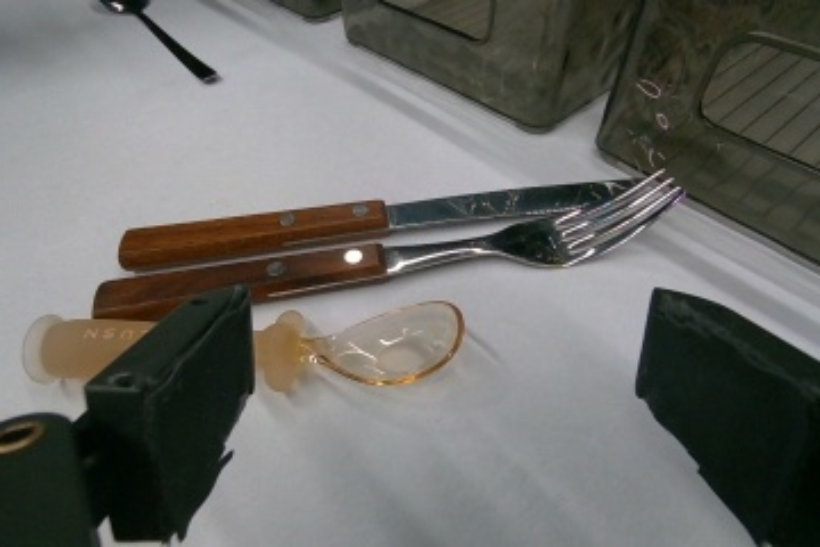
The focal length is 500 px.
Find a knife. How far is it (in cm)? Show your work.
Position in the image: (183, 245)
Edges: (120, 251), (624, 188)
Size in pixels = √((624 − 120)² + (251 − 188)²) = 508 px
True size ≈ 18.9 cm
Depth = focal length × true size ÷ size in pixels = 500 × 18.9 ÷ 508 = 18.6 cm
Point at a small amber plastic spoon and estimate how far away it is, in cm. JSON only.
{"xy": [402, 345], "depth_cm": 15.4}
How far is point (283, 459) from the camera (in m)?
0.134
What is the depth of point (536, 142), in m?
0.219
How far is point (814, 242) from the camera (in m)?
0.163
